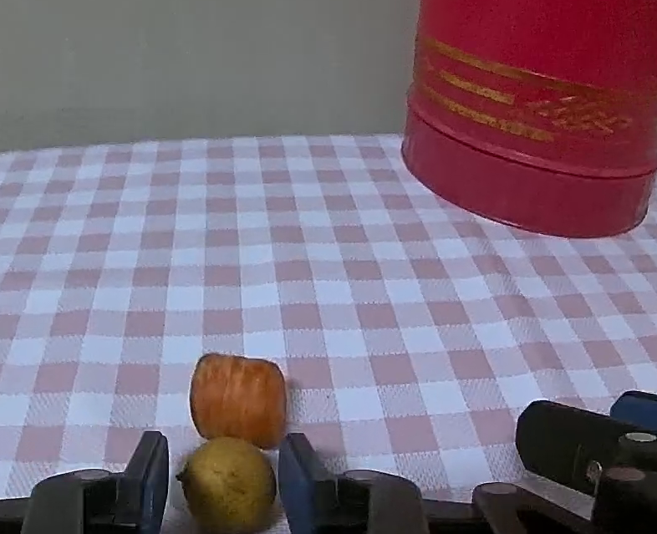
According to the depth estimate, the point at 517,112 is 0.282 m from the camera.
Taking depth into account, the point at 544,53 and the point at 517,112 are 0.032 m apart.
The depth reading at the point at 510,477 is 0.182 m.
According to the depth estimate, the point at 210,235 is 0.285 m from the camera.
